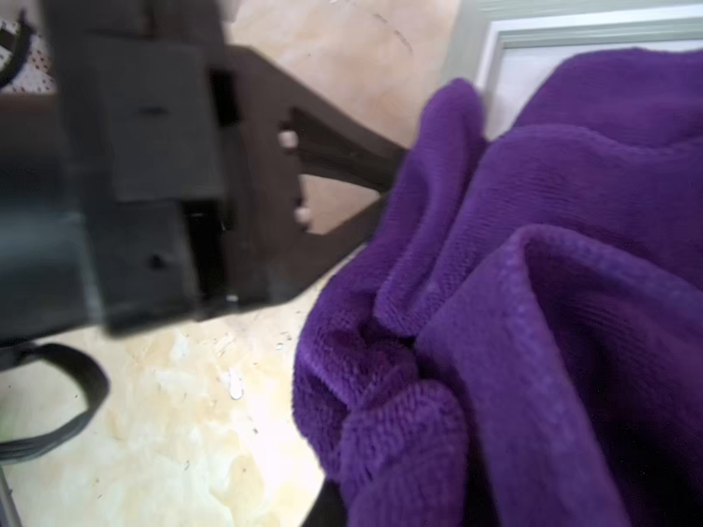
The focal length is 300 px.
I'd like to know the distance between the spot at (105, 326) and the spot at (94, 479). In centimetres, please. Use a full sentence.
Answer:
The estimated distance from the spot at (94, 479) to the spot at (105, 326) is 20.8 centimetres.
What is the direct line distance between the spot at (218, 444) and the spot at (256, 65)? In centimetres, please. Use a full sentence.
Answer:
A straight line from the spot at (218, 444) to the spot at (256, 65) would be 16.9 centimetres long.
Hey, which is nearer the camera, the spot at (256, 65) or the spot at (438, 19)? Use a full sentence.
Answer:
Looking at the spot at (256, 65) and the spot at (438, 19), the camera sits closer to the spot at (256, 65).
So which is further, the spot at (603, 120) or the spot at (94, 479)? Use a full sentence.
Answer:
Out of the spot at (603, 120) and the spot at (94, 479), the one further from the camera is the spot at (94, 479).
I'm trying to tell which is farther from the camera, the spot at (306, 49) or the spot at (218, 444). Use a full sentence.
Answer:
Between the spot at (306, 49) and the spot at (218, 444), the object deeper in the scene is the spot at (306, 49).
